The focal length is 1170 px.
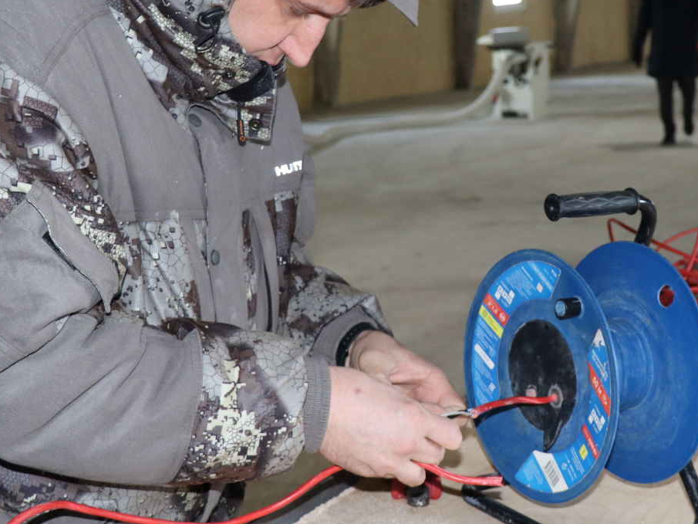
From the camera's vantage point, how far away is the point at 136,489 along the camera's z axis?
3.72 ft

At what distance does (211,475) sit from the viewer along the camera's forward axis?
1018 mm

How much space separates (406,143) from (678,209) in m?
3.32

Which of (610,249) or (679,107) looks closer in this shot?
(610,249)

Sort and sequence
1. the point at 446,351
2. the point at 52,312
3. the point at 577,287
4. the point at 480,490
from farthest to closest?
the point at 446,351 > the point at 480,490 > the point at 577,287 > the point at 52,312

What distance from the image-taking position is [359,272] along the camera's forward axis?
4.69 metres

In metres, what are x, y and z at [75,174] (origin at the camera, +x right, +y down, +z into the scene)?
(-0.22, -0.07, 0.98)

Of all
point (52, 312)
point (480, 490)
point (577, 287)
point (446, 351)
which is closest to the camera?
point (52, 312)

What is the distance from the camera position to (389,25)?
1242cm

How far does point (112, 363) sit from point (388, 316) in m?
3.08

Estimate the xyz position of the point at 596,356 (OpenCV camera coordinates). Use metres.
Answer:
(0.24, 0.09, 1.14)

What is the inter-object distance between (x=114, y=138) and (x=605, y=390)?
52 centimetres

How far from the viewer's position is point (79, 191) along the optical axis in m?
0.98

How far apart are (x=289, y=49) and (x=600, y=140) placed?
24.2 feet

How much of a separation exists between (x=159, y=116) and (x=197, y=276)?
6.2 inches

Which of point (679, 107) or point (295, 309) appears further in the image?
point (679, 107)

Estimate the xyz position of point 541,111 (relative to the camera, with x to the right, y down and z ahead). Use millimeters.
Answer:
(1634, -1275, 9768)

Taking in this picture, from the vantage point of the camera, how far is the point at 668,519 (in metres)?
1.33

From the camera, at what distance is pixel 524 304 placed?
1.26 metres

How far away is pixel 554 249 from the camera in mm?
4656

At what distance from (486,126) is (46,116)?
8550 mm

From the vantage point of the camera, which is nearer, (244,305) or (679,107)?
(244,305)

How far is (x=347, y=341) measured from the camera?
1.38 metres
